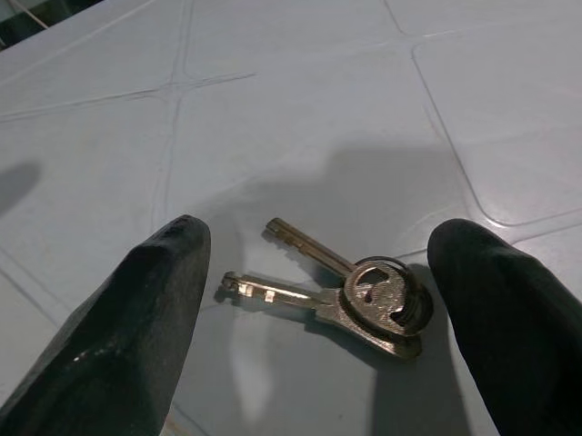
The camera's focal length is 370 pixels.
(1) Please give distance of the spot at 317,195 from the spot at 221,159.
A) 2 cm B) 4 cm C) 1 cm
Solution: B)
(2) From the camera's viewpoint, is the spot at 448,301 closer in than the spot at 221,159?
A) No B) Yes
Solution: B)
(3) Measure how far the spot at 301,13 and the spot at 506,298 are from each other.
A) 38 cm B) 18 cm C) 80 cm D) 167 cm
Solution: B)
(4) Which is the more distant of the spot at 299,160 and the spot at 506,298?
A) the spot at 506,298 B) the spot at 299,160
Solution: B)
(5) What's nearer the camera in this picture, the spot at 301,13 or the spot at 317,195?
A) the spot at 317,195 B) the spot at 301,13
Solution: A)
